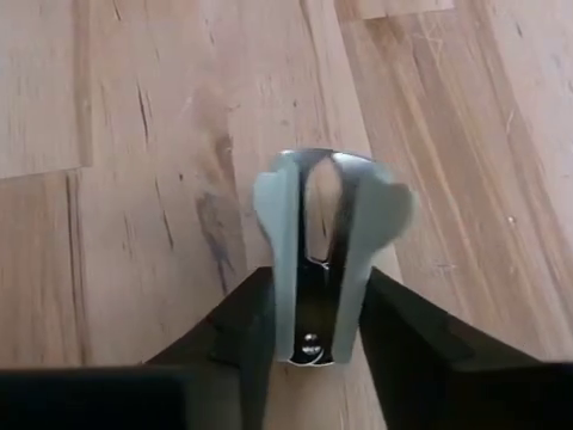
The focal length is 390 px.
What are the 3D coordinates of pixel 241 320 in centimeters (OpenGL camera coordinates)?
(-0.8, -2.0, -7.2)

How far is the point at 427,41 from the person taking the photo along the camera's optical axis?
140 mm

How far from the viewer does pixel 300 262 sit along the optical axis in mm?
99

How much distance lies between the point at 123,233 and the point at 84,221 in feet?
0.04

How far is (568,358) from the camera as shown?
110 mm

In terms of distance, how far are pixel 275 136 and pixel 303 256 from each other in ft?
0.15

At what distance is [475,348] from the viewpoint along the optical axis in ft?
0.20

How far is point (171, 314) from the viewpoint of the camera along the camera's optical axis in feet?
0.36

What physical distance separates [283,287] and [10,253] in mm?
85

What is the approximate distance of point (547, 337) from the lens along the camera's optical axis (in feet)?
0.37

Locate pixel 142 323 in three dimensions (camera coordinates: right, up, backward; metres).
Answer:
(-0.041, -0.031, -0.110)

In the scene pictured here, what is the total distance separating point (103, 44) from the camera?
0.447 feet

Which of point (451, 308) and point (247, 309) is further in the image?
point (451, 308)

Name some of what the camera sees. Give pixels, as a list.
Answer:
- silvery staple remover (330, 221)

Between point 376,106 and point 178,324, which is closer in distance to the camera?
point 178,324

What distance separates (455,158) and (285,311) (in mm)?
77

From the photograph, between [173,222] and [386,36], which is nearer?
[173,222]

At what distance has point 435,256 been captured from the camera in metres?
0.12
